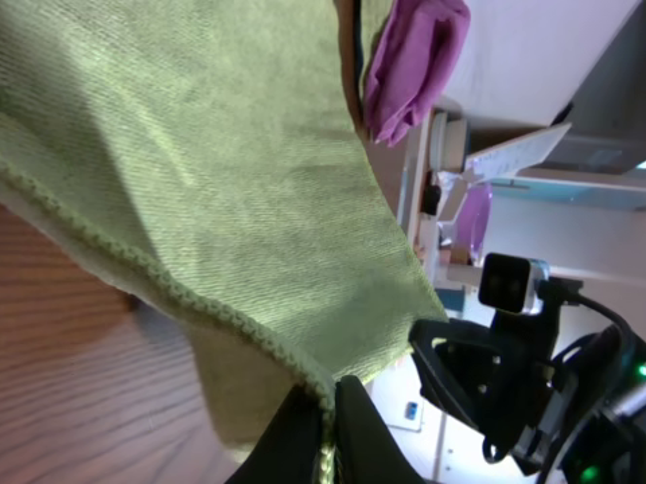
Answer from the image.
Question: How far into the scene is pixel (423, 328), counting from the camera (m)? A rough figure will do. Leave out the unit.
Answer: 0.27

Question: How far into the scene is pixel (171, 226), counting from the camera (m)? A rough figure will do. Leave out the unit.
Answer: 0.19

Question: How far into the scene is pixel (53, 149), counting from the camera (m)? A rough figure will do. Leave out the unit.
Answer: 0.14

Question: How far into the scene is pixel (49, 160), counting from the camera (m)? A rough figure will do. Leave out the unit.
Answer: 0.14

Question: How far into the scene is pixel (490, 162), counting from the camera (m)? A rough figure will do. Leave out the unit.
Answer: 1.61

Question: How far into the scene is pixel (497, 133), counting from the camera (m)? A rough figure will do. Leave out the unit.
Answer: 1.53

